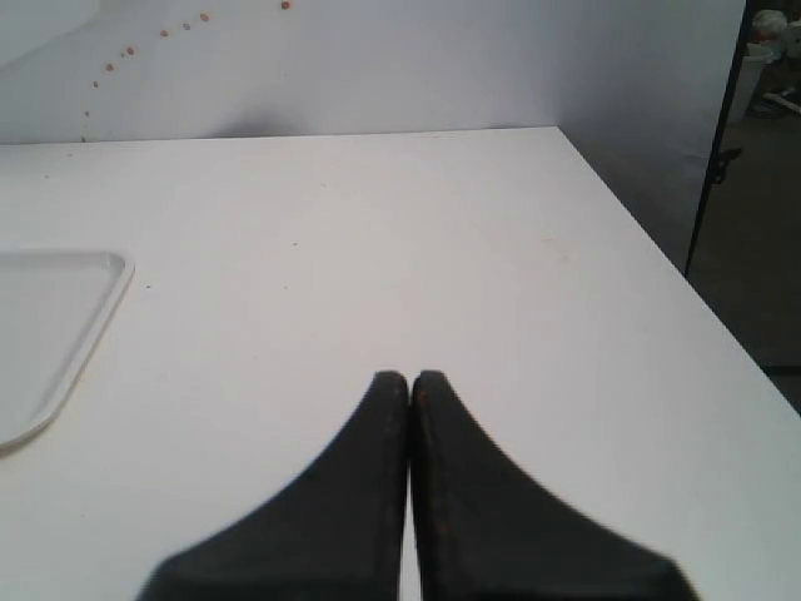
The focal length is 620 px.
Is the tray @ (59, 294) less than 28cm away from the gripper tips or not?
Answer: No.
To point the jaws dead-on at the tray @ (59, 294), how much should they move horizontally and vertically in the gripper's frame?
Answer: Left: 24.3cm, down: 9.5cm.
